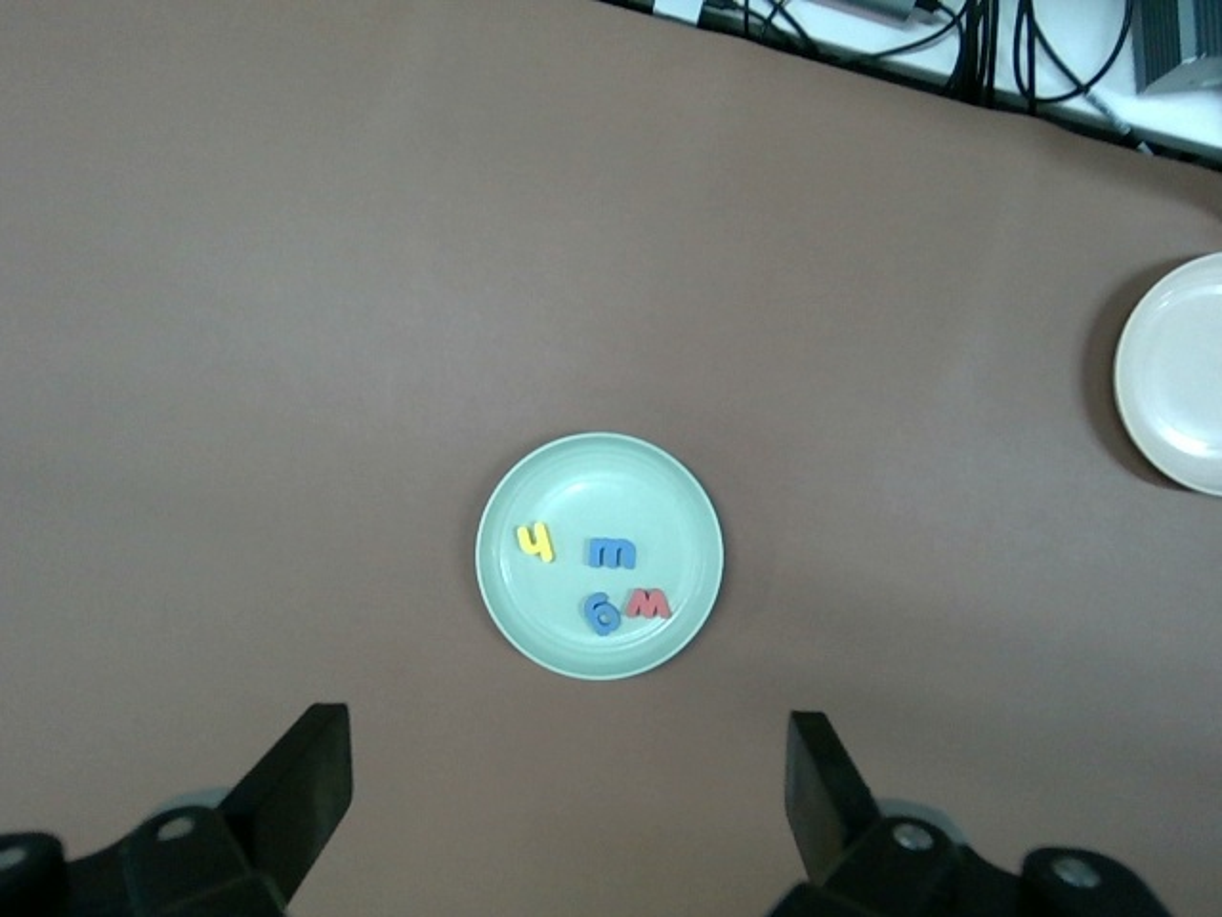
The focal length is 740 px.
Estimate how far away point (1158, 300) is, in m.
0.606
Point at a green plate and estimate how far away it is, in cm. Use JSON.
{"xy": [554, 631], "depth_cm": 61.7}
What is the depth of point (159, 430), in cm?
62.1
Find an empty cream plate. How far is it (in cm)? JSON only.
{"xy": [1175, 373], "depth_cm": 61.4}
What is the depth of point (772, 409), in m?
0.623
